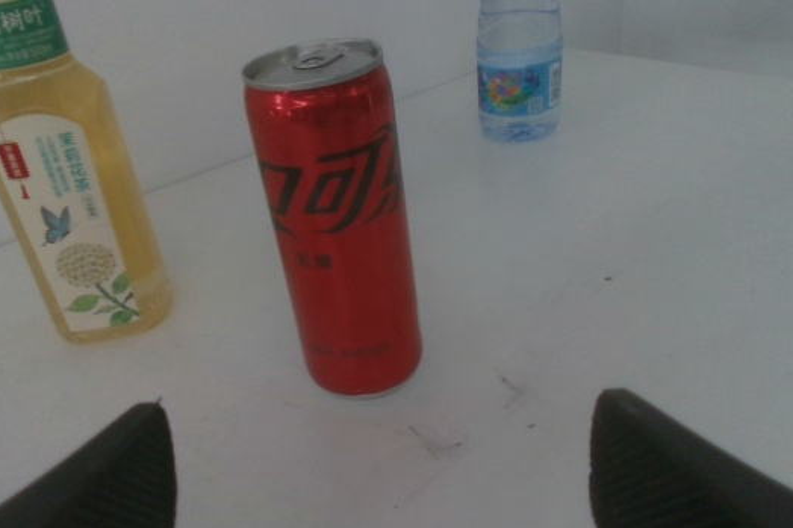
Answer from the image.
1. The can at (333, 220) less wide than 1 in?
No.
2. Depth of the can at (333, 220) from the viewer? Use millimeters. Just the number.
255
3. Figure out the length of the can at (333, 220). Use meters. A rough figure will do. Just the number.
0.15
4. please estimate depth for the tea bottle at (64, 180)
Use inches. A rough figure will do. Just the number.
13
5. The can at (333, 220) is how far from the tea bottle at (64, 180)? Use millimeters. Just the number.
148
